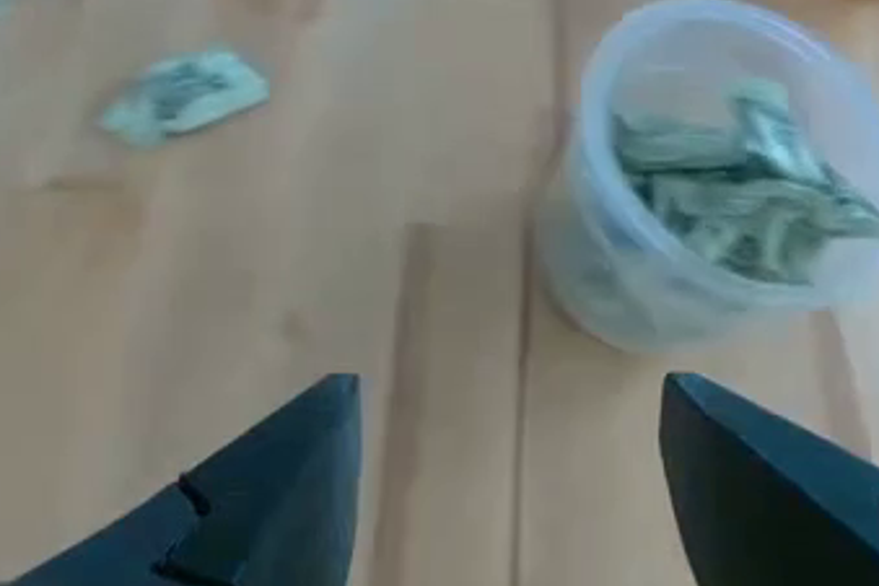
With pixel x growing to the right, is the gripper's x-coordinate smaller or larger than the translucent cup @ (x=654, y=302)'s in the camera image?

smaller

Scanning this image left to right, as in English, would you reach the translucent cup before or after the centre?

after

